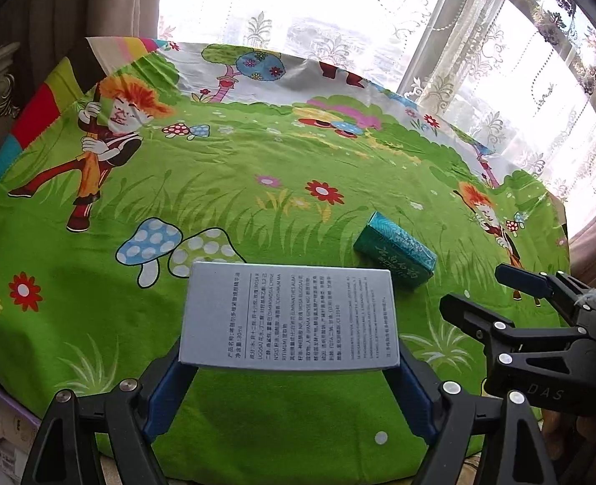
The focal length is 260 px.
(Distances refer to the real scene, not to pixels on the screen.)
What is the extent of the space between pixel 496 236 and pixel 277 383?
1.330 feet

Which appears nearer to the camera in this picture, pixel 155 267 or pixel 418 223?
pixel 155 267

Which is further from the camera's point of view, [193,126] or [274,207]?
[193,126]

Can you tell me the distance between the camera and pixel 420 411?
0.063 metres

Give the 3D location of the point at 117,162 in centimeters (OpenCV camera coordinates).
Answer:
(-19.4, -9.2, 21.8)

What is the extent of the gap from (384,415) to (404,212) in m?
0.215

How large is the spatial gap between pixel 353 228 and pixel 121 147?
27.6 centimetres

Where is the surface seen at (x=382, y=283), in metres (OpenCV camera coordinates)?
(0.035, 0.017, 0.103)

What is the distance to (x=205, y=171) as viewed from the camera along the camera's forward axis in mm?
237

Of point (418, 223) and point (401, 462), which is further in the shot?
point (418, 223)

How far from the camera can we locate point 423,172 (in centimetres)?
36.7

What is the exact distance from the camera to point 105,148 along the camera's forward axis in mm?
223

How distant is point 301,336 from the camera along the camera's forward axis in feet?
0.289

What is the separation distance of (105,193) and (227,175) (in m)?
0.123

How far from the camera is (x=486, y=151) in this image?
50.8 cm

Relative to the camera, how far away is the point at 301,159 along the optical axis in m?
0.289

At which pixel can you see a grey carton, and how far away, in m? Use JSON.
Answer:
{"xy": [290, 316], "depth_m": 0.091}

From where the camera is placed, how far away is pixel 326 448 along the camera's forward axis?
0.117 meters
